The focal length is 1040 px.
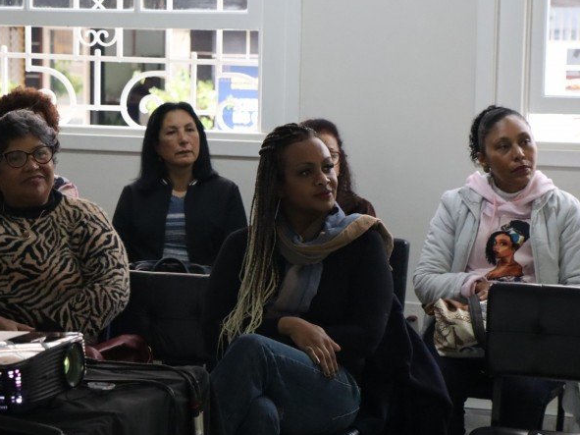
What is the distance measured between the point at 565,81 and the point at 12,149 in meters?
2.34

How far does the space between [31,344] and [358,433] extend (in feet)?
3.98

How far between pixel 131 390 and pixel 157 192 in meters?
2.27

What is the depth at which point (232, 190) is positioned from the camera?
4033 mm

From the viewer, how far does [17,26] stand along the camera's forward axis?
15.1ft

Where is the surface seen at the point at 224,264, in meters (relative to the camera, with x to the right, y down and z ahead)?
(-0.18, 0.13, 2.87)

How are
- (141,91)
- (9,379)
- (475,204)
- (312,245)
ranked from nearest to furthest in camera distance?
1. (9,379)
2. (312,245)
3. (475,204)
4. (141,91)

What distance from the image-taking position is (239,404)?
99.7 inches

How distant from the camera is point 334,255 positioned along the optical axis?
2808 millimetres

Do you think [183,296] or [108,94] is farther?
[108,94]

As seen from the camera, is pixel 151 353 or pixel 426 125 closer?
pixel 151 353

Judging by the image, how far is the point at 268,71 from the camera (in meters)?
4.35

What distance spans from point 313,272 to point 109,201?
1.96m

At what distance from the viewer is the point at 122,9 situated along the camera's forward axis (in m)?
4.52

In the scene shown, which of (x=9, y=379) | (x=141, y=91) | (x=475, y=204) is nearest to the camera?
(x=9, y=379)

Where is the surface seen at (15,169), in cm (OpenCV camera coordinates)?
(-76, -13, 286)

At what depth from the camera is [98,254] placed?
2.86 m

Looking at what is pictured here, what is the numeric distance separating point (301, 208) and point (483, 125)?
122cm

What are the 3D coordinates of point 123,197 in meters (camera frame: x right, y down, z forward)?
(-0.66, -0.08, 4.07)

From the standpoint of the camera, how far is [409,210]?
168 inches

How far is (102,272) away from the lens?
2.83 metres

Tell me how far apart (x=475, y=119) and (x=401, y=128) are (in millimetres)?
380
